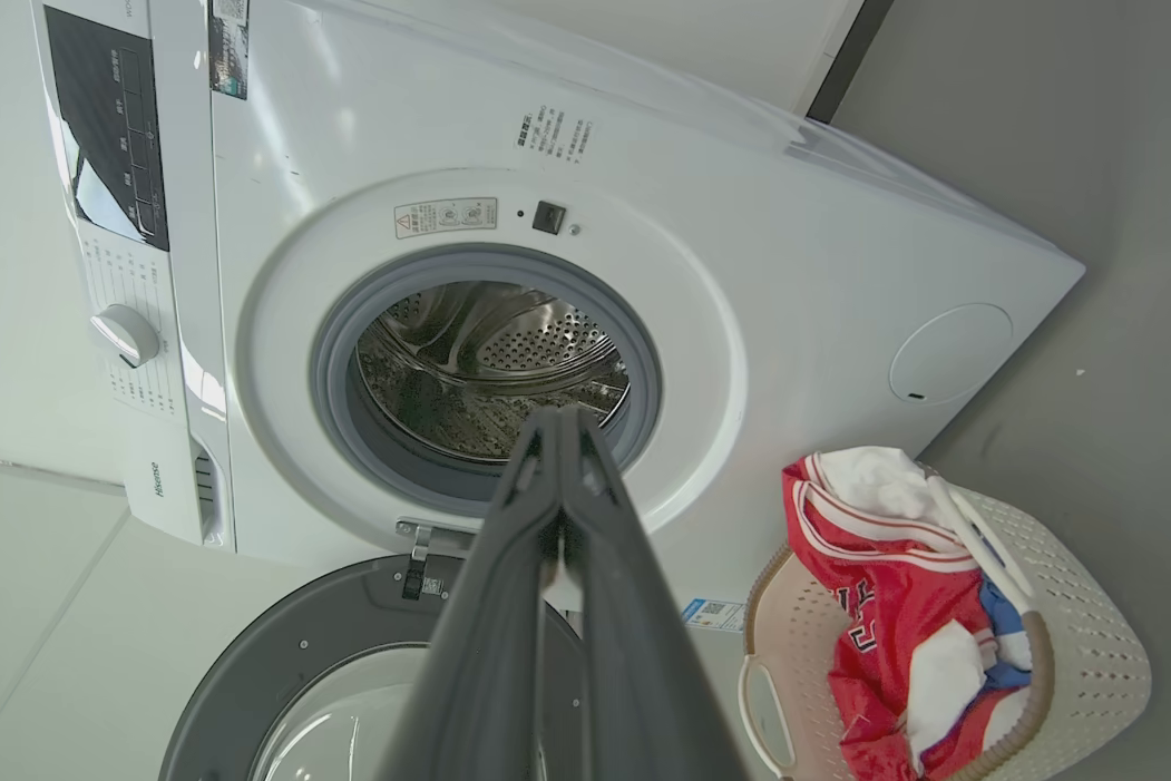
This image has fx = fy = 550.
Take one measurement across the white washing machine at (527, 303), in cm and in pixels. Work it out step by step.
Physical size ≈ 84.7 cm
Edges: (91, 303), (1055, 303)
Size in pixels = 1055 - 91 = 964 px
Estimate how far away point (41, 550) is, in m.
1.165
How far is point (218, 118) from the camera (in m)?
0.367
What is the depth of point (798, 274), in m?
0.445
